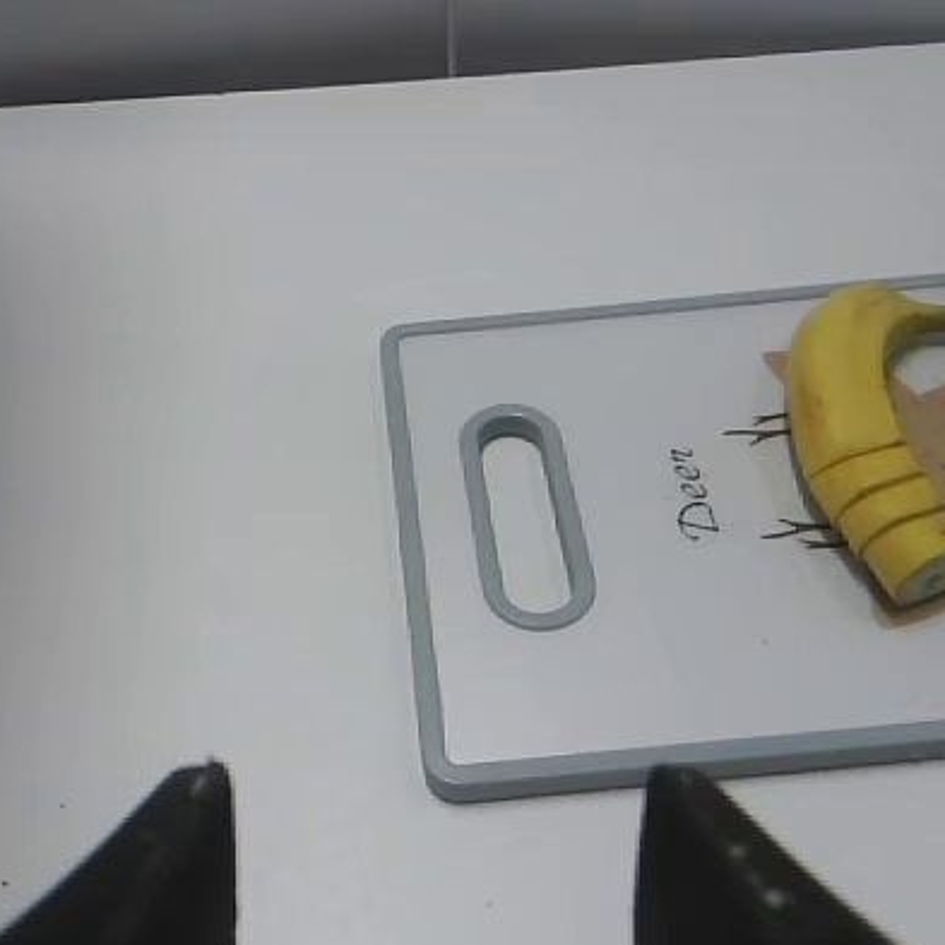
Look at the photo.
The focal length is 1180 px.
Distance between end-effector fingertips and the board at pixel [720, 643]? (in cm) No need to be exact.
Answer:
The separation between the fingertips and the board at pixel [720, 643] measures 30 centimeters.
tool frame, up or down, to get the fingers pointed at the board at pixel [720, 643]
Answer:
To aim directly at the board at pixel [720, 643], the end effector must shift, in its own frame, down.
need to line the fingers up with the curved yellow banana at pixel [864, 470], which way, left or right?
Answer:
The side of the gripper that the curved yellow banana at pixel [864, 470] is on is the right.
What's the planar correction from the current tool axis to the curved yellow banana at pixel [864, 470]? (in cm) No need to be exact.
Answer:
The sideways and vertical offset from the gripper's axis to the curved yellow banana at pixel [864, 470] is 15 centimeters right and 5 centimeters down.
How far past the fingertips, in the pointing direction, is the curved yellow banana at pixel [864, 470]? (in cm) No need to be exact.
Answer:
The fingertips would draw even with the curved yellow banana at pixel [864, 470] after a forward move of 30 centimeters.
